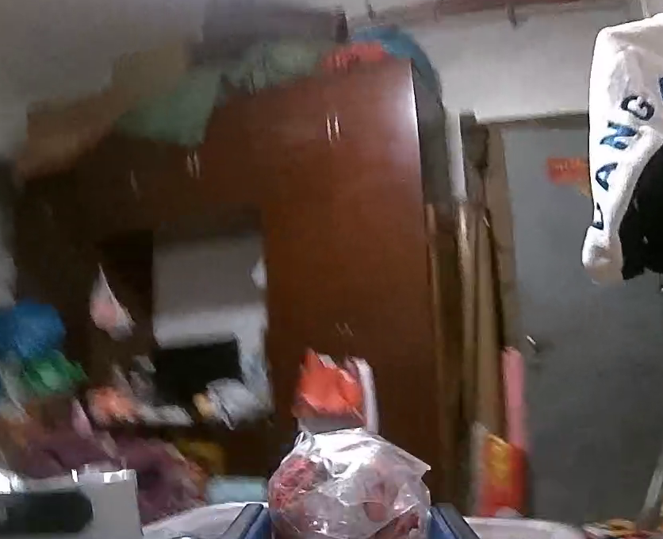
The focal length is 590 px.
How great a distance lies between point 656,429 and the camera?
226.8 centimetres

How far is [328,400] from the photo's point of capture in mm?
2452

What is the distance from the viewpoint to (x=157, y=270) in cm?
368.5

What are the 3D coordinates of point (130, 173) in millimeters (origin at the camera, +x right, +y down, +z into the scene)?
(-1131, -573, 3206)

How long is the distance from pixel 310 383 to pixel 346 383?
16.6 cm

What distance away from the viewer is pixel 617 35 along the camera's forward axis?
1.144 meters

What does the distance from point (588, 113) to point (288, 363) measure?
1.939 meters

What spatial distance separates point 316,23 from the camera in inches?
118.53

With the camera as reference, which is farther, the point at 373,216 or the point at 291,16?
the point at 291,16

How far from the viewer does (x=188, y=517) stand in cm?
40.5

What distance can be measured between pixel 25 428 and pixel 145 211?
4.349ft

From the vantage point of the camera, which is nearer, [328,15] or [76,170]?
[328,15]

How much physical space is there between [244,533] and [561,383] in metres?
2.612

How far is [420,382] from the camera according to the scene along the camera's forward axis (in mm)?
2382

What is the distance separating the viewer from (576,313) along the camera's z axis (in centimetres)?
248.8

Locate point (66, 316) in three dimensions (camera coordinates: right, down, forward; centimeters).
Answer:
(-158.7, 23.1, 329.0)

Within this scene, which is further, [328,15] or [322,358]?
[328,15]
